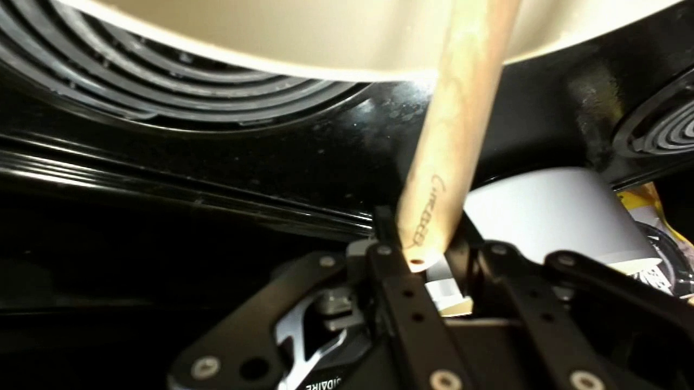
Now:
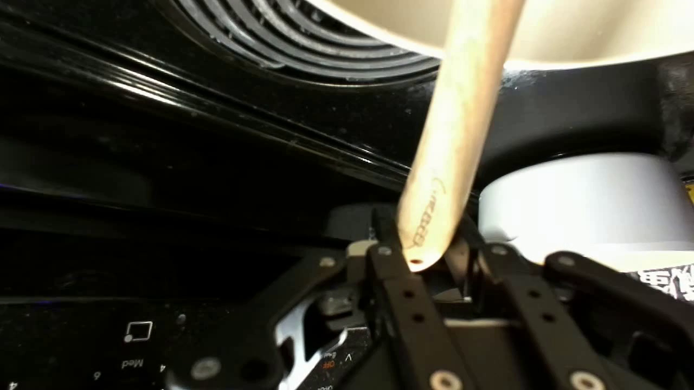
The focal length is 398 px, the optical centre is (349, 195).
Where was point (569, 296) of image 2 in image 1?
on the gripper
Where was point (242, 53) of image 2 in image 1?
[96, 104]
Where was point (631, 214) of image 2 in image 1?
[572, 230]
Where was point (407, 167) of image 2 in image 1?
[340, 212]
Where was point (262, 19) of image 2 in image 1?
[106, 62]
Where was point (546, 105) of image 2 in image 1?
hidden
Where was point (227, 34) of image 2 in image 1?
[69, 84]
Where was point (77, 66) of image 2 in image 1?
out of view
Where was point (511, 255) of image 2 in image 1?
on the gripper
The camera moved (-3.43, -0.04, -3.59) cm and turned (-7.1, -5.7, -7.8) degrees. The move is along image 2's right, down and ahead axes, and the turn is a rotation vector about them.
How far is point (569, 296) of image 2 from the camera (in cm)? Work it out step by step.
Same point in image 1: it moves with the camera, so can't triangulate
Depth by eye ≈ 11.6 cm
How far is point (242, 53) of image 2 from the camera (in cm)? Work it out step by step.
Same point in image 1: (96, 104)
Lens distortion: small
Corrected for the turn = (96, 104) rotated by (7.1, 5.7, 7.8) degrees = (157, 26)
Shift in x = 157 - 242 = -85 px
Pixels from centre = 157 - 349 = -192 px
Depth = (focal length · move right - pixels from centre · move ahead) / shift = (398 · (-3.43) - (-192) · (-3.59)) / (-85) = (-1365.14 - 689.28) / (-85) = -2054.42 / (-85) = 24.2 cm
